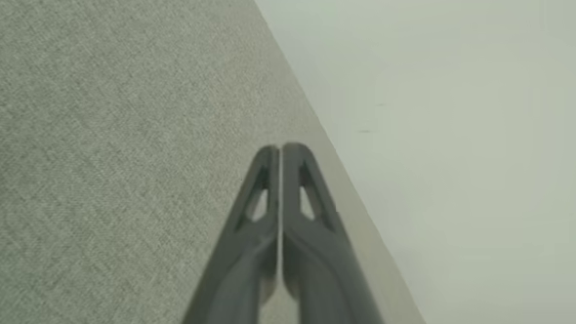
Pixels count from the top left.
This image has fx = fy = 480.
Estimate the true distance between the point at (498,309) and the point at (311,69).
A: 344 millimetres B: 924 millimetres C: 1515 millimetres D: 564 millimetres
D
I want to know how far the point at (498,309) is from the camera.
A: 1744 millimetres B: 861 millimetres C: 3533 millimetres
B
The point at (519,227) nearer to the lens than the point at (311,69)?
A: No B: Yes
A
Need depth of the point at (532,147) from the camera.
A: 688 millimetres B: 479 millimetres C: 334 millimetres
A
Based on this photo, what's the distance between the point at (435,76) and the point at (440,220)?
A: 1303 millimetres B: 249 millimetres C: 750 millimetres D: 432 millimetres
B
